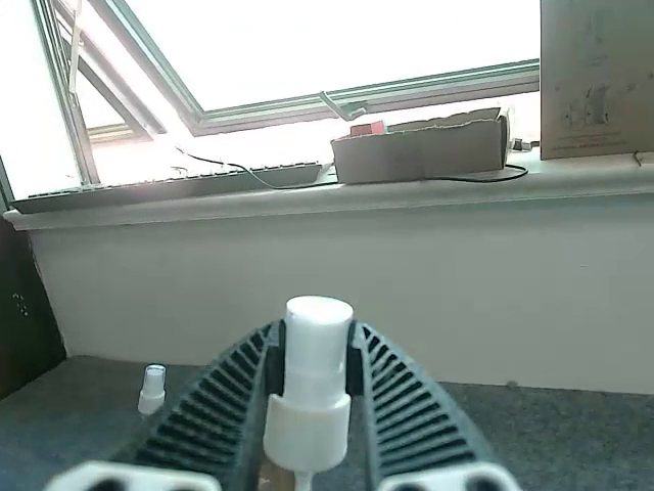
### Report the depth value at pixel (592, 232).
0.48 m

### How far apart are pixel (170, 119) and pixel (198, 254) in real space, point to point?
0.59 m

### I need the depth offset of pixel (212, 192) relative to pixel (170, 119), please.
-0.52 m

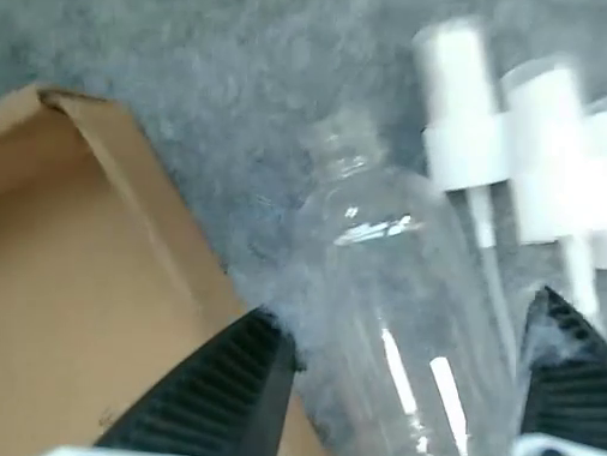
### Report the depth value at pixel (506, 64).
0.14 m

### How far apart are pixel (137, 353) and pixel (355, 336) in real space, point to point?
0.07 m

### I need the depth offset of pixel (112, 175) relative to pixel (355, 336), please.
-0.03 m

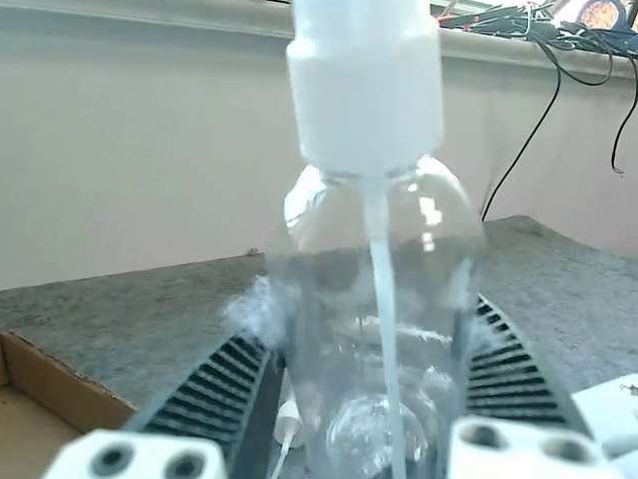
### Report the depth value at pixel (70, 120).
0.40 m

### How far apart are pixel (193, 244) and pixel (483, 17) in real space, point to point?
0.47 m

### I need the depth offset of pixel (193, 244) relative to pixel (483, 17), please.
-0.09 m

